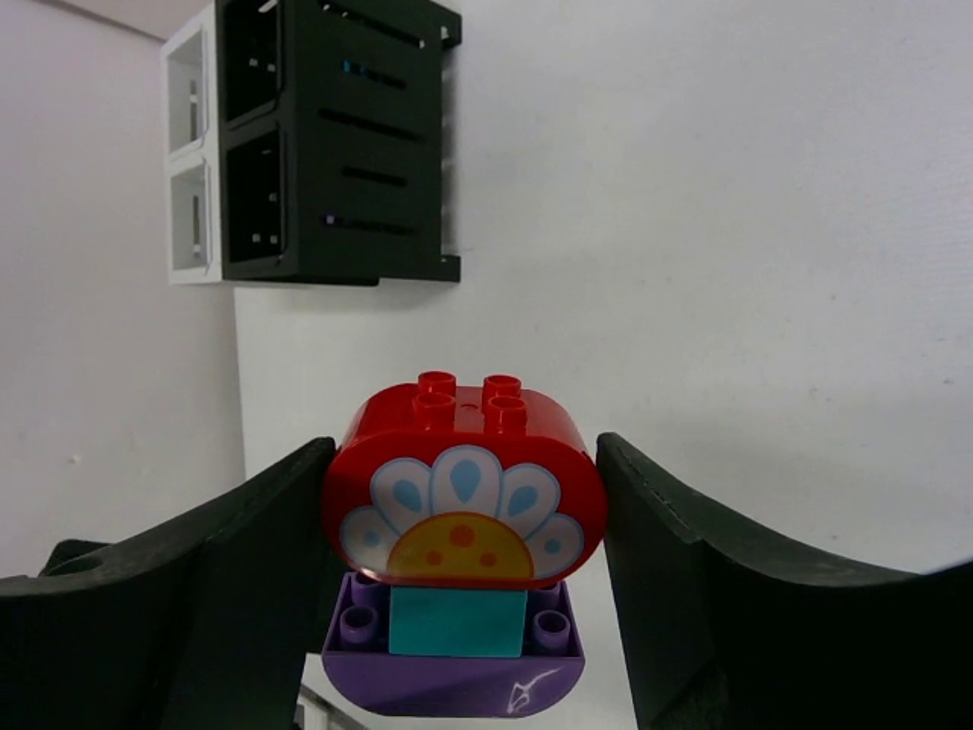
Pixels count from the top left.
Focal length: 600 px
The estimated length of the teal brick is 0.031 m.
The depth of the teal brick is 0.139 m.
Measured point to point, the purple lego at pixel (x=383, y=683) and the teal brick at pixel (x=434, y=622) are 0.021 m apart.
